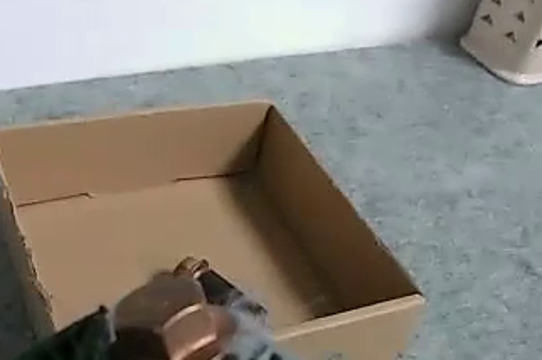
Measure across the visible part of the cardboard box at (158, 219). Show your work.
Physical size: about 17.7 cm
Edges: (0, 195), (391, 255)
Apparent size = sqrt((391 - 0)^2 + (255 - 195)^2) = 396 px
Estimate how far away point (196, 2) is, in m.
0.492
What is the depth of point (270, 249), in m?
0.397
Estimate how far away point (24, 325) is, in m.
0.341
